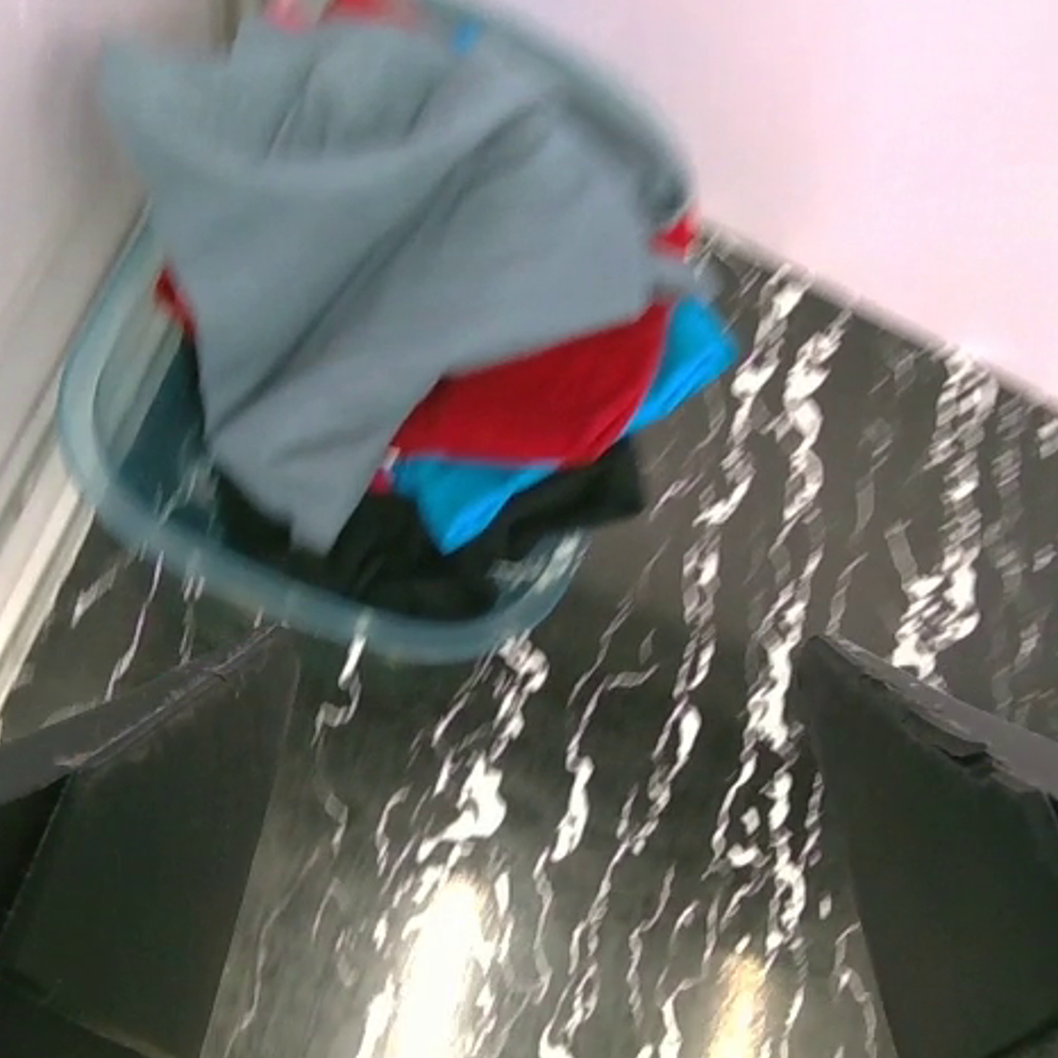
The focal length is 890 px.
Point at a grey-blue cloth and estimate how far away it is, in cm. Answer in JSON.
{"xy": [391, 210], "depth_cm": 37.0}
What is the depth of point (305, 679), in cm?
46.0
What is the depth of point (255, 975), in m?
0.420
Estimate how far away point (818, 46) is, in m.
0.464
